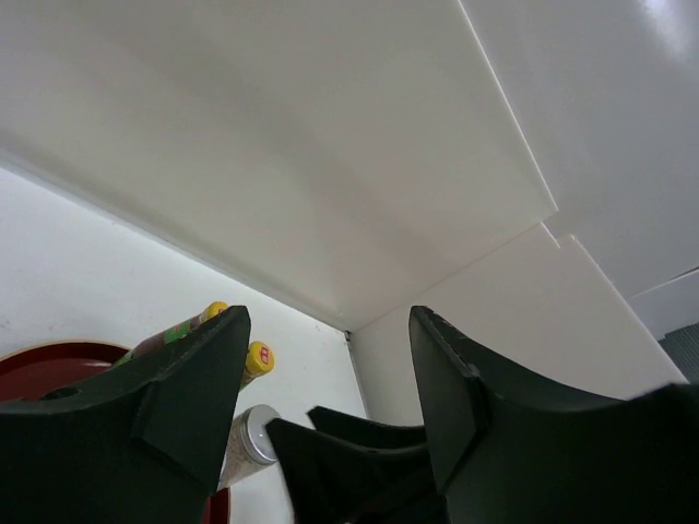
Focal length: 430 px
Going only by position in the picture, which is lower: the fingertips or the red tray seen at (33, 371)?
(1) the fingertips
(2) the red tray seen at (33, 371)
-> (2)
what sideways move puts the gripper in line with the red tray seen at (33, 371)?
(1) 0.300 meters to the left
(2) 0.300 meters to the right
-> (1)
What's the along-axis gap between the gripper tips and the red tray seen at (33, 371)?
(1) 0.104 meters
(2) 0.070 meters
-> (1)
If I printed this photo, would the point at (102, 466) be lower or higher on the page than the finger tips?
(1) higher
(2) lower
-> (2)
